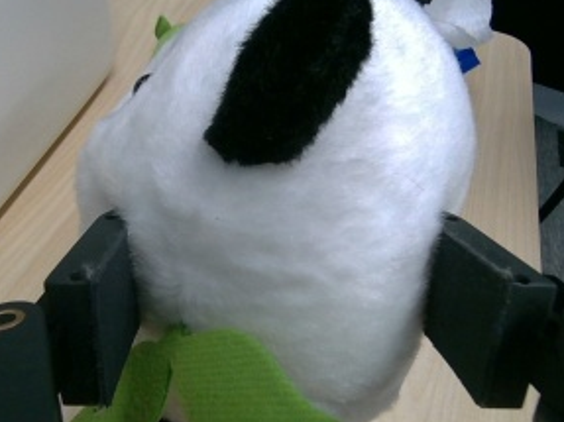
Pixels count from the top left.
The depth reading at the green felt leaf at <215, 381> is 8.3 centimeters.
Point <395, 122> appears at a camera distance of 8.0 centimeters.
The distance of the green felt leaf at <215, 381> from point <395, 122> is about 6.0 centimeters.
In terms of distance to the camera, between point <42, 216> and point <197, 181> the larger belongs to point <42, 216>.
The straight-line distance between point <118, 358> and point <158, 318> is 1.3 centimeters.
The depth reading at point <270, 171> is 7.6 centimeters.
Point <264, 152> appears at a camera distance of 7.4 centimeters.
